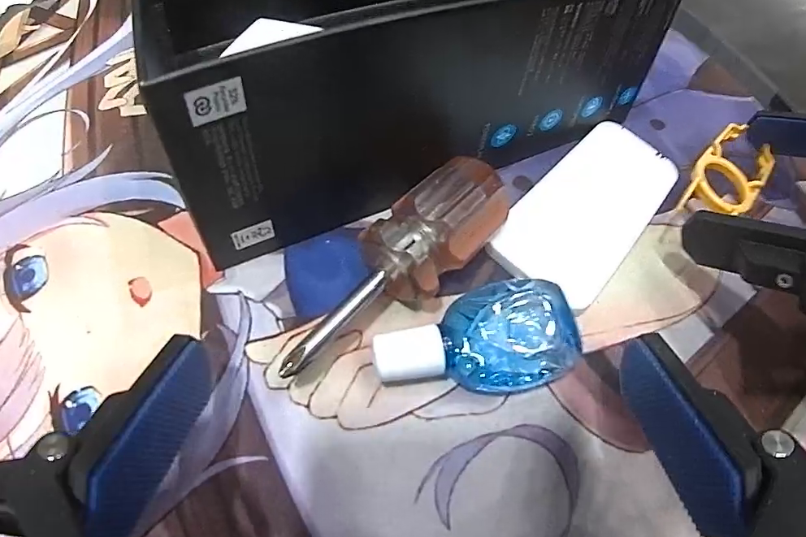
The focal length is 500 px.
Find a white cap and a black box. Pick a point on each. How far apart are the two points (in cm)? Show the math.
White cap: pixel (406, 352), depth ≈ 12.2 cm
Black box: pixel (293, 140), depth ≈ 12.1 cm
Gap in the image plane ≈ 6.0 cm
Depth gap = 12.2 - 12.1 = 0.1 cm
Distance = √(gap in the image plane² + depth gap²) = √(6.0² + 0.1²) = 6.0 cm
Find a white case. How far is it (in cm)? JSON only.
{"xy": [569, 235], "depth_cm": 15.9}
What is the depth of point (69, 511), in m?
0.048
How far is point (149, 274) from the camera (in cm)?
14.1
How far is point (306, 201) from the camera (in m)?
0.142
